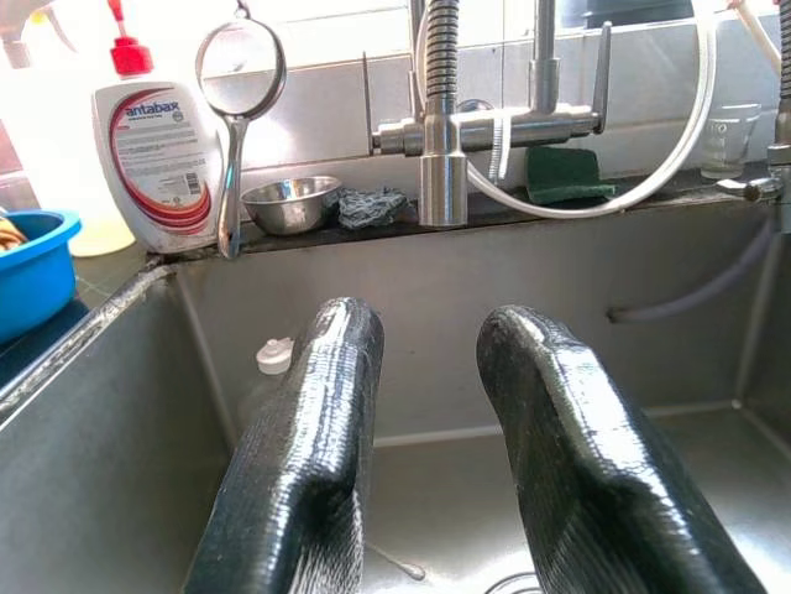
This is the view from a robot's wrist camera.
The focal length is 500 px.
Input: nearer the camera? the small bowl @ x=289, y=207 or the faucet @ x=438, y=135
Output: the faucet
Input: Teleop here, how wide is the small bowl @ x=289, y=207 so I can set the jaws?
Output: ~0.070 metres
Input: Give me the direct distance from the faucet @ x=438, y=135 to the small bowl @ x=289, y=207.
Output: ~0.203 metres
Input: Checking: how far is the thin metal handle @ x=237, y=124 from my camera right now?
Output: ~0.405 metres
